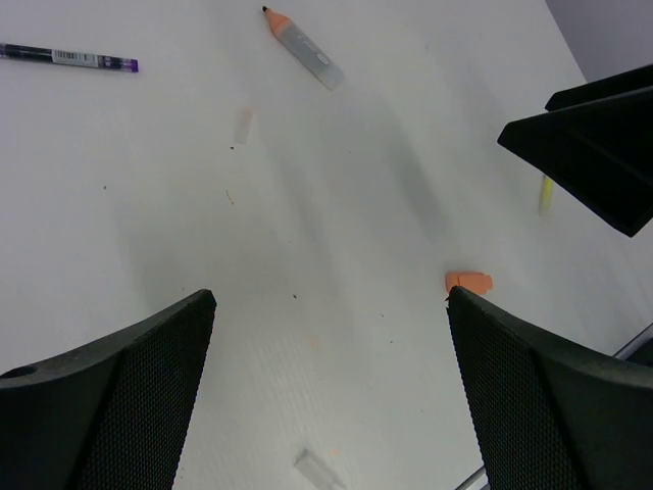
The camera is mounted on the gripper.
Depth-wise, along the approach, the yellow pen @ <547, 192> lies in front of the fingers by 28 centimeters.
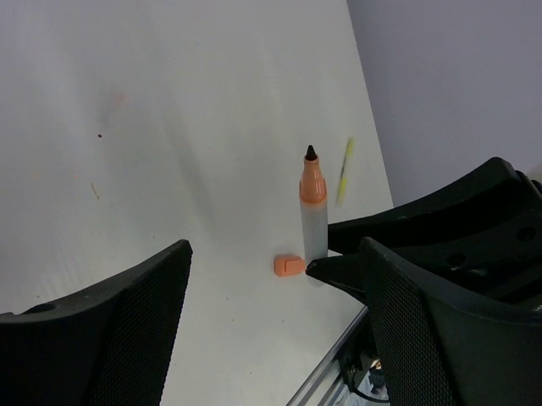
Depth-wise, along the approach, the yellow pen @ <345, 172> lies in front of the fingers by 32 centimeters.
